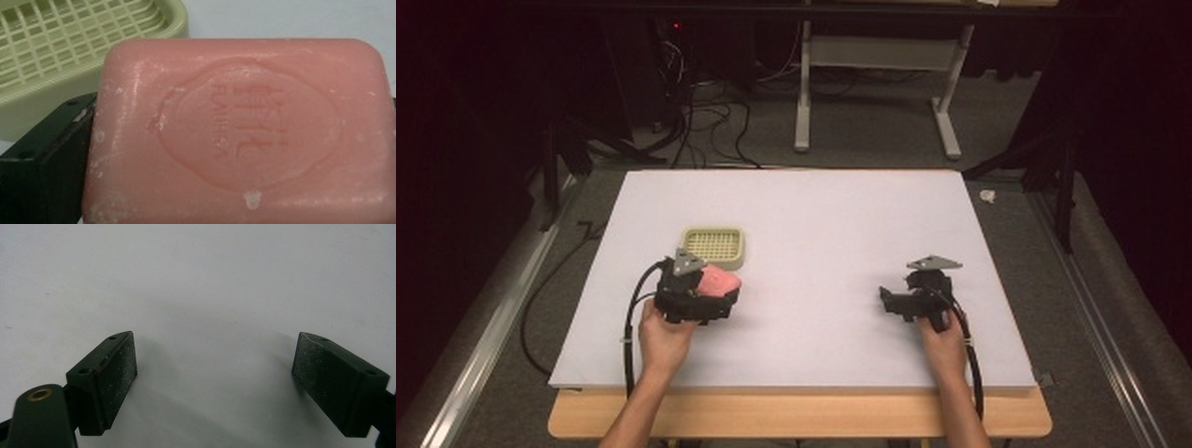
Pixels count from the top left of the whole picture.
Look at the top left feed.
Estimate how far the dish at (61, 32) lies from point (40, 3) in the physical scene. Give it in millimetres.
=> About 25 millimetres.
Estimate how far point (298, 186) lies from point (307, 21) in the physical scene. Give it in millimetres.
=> About 176 millimetres.
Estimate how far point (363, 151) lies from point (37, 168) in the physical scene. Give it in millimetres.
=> About 68 millimetres.
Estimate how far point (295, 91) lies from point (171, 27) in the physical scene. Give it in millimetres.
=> About 108 millimetres.
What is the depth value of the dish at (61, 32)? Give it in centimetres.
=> About 18.9 centimetres.
